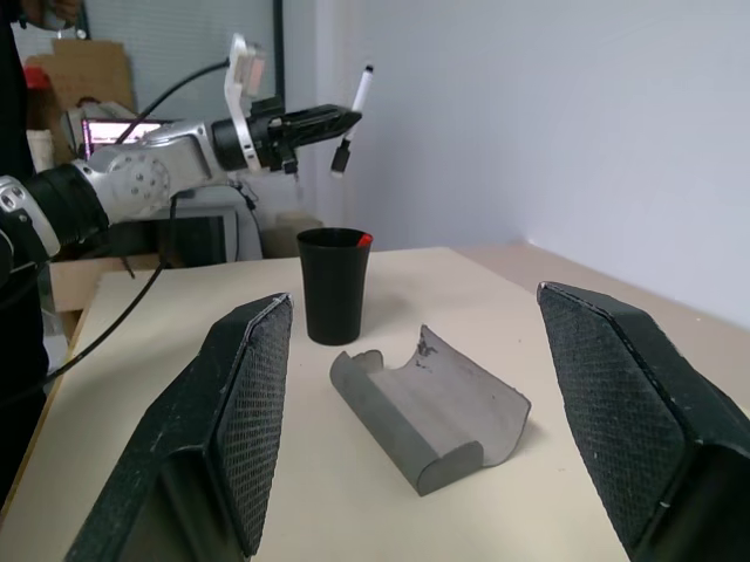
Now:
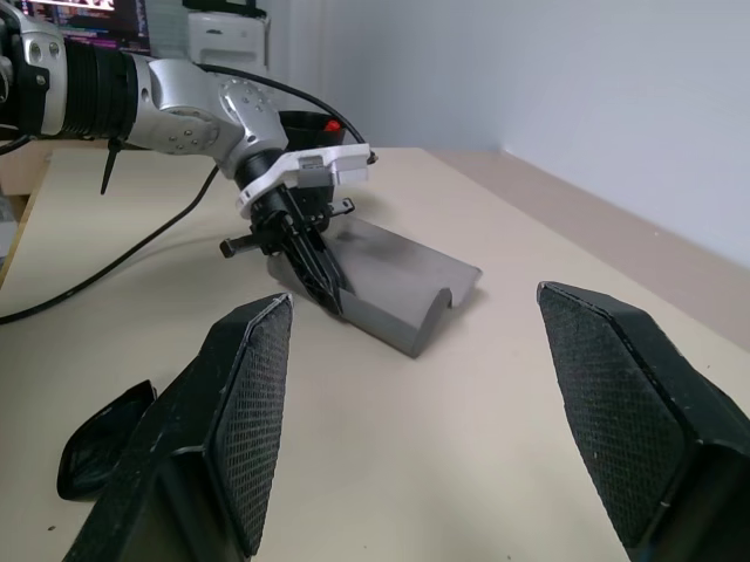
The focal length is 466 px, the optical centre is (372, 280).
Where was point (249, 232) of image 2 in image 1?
hidden
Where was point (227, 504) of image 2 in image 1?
on the gripper
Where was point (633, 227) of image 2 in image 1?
[667, 312]
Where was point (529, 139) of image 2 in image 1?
[549, 230]
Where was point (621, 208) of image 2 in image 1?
[652, 293]
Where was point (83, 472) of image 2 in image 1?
out of view
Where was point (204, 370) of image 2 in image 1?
on the gripper
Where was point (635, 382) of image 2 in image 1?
on the gripper
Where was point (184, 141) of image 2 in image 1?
moved
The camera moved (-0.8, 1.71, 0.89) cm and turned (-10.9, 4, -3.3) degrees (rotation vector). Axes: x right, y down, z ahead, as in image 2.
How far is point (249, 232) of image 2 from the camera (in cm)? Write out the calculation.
Same point in image 1: hidden, so can't triangulate
Depth ≈ 47.6 cm
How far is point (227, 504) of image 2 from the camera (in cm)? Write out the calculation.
Same point in image 1: it moves with the camera, so can't triangulate
Depth ≈ 6.2 cm
